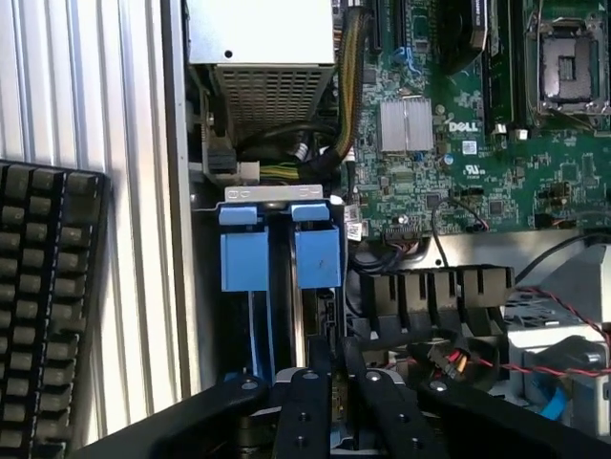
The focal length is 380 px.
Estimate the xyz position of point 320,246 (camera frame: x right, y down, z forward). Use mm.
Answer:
(7, 6, 175)

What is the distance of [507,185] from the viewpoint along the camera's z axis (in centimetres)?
33.3

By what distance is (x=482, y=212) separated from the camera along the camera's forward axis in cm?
33.1

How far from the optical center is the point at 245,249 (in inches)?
6.71

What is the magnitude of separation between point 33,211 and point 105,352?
0.426 ft

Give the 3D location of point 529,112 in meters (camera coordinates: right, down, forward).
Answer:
(0.201, -0.109, 0.333)

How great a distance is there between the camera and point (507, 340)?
0.247 m

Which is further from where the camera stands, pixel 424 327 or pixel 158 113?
pixel 158 113

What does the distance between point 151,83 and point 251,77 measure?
0.622ft

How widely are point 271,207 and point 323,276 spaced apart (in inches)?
1.59

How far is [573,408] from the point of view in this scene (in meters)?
0.209

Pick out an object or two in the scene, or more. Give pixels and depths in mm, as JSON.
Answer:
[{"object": "keyboard", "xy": [42, 316], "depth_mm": 281}]

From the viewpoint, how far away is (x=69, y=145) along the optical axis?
0.312 metres

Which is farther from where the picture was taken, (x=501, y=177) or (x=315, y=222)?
(x=501, y=177)

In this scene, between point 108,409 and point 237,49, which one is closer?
point 237,49

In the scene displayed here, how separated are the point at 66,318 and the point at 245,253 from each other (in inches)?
7.82

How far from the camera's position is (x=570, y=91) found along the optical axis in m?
0.335

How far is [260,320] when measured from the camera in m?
0.204
